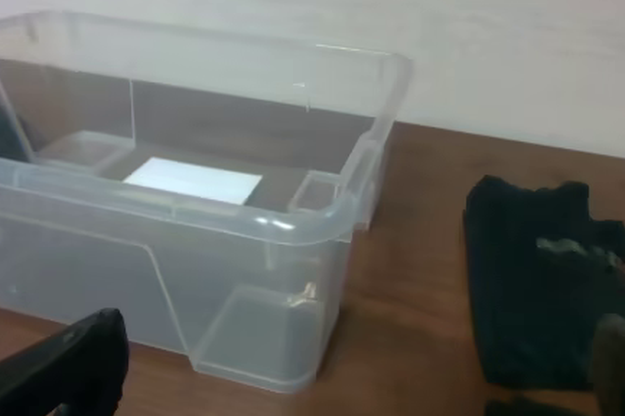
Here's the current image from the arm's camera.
the black garment at (550,257) side relative to gripper (left/right): Right
the black garment at (550,257) distance from lens: 33.5 cm
